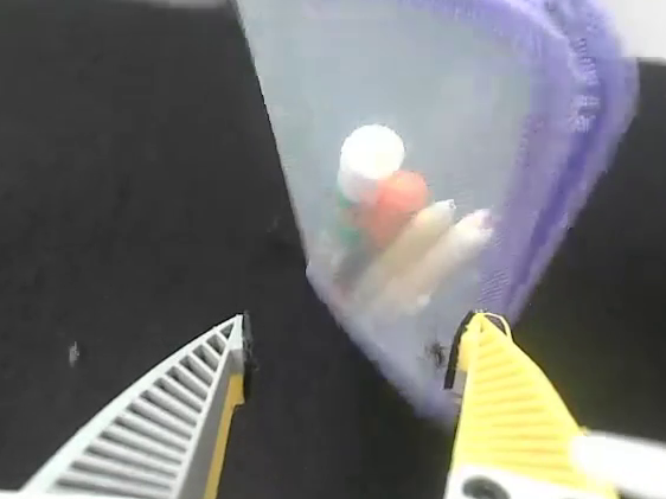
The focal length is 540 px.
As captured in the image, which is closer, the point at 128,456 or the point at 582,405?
the point at 128,456

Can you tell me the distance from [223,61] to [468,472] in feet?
1.47

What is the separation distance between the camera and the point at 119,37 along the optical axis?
467 mm

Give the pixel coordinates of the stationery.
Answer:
[398,216]

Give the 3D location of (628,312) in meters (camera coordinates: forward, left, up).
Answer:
(0.357, -0.189, -0.040)

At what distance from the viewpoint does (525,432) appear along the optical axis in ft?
0.30

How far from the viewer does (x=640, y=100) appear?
514 millimetres

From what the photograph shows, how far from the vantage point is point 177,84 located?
1.430 feet

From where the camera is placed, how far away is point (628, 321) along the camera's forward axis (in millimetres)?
352

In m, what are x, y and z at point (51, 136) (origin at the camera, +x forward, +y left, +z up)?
(0.382, 0.204, 0.082)

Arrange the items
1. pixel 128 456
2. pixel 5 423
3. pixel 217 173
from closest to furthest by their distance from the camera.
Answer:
1. pixel 128 456
2. pixel 5 423
3. pixel 217 173

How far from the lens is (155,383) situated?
104 mm

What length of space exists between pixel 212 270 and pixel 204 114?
0.494 ft

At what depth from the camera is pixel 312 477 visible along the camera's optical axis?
0.27 m

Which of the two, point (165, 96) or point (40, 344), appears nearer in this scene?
point (40, 344)

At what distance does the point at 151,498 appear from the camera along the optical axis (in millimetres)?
77

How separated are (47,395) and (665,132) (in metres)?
0.52

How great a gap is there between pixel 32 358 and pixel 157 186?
138 millimetres
